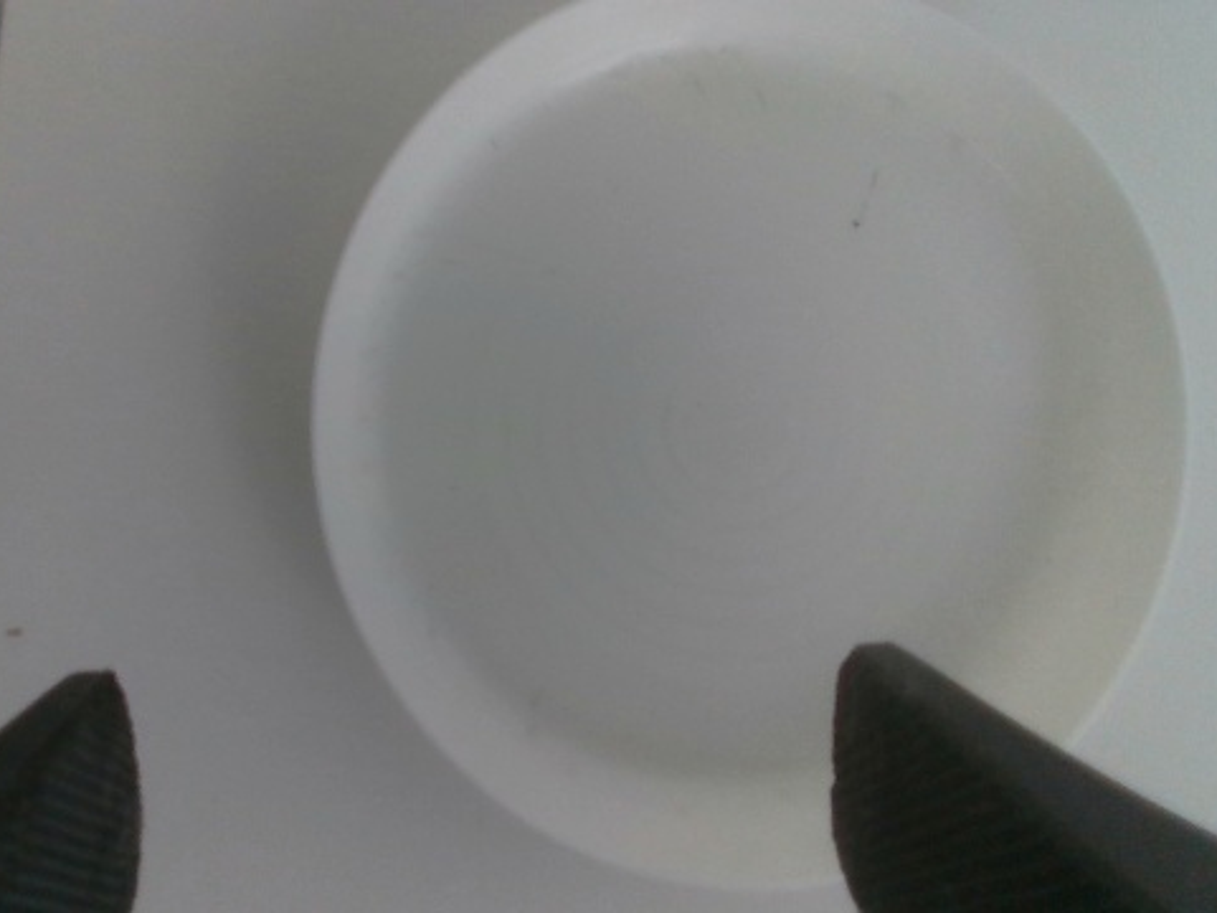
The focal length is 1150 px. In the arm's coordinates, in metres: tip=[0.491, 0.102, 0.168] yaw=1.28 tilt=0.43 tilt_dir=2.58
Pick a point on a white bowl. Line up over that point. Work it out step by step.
White bowl: at (749, 396)
Spot straight below the gripper: (403, 630)
Offset right in the picture ≈ 0.080 m
Offset up in the picture ≈ 0.050 m
Picture right, in the arm's axes = (cos(yaw), sin(yaw)) = (cos(1.28), sin(1.28)) = (0.287, 0.958)
Picture up, in the arm's axes = (-sin(yaw), cos(yaw)) = (-0.958, 0.287)
Move = offset right × picture right + offset up × picture up = 0.080 × (0.287, 0.958) + 0.050 × (-0.958, 0.287) = (-0.025, 0.091) m
Target = tip + move = (0.491, 0.102) + (-0.025, 0.091) = (0.466, 0.193) m
Distance to move = √((-0.025)² + 0.091²) = 0.094 m
Lined up before the move (within 0.02 m)? 0.094 ≥ 0.02, so no
